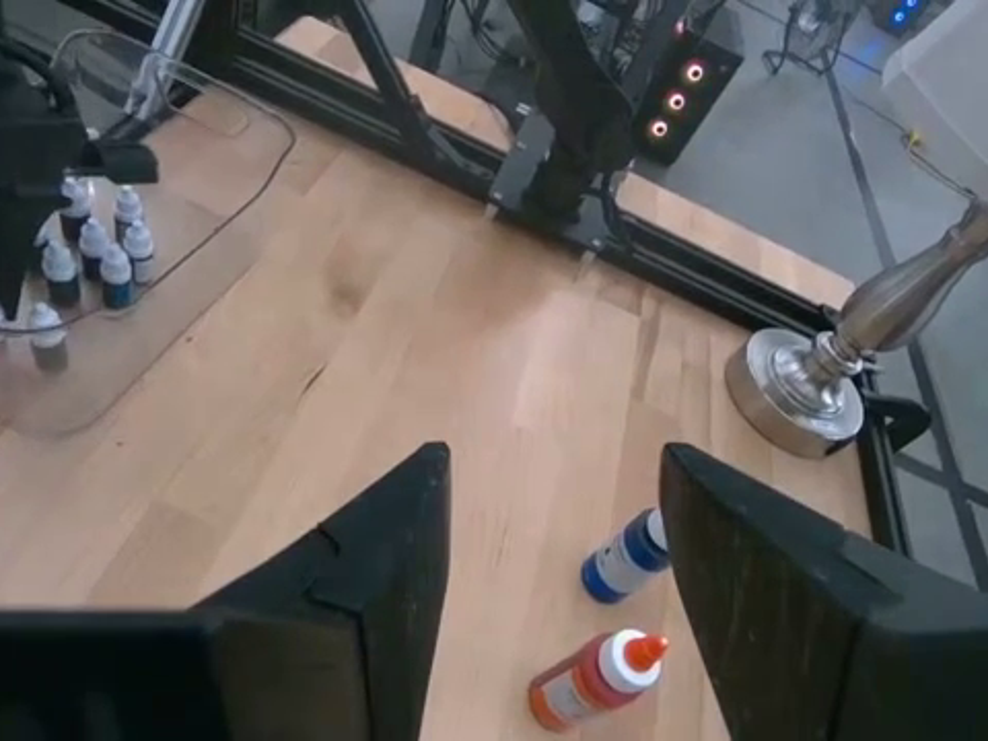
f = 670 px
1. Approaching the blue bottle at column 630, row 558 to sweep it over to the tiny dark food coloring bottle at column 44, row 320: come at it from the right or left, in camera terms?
right
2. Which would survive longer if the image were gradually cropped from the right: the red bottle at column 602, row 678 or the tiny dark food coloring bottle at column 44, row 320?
the tiny dark food coloring bottle
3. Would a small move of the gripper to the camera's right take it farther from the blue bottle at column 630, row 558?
no
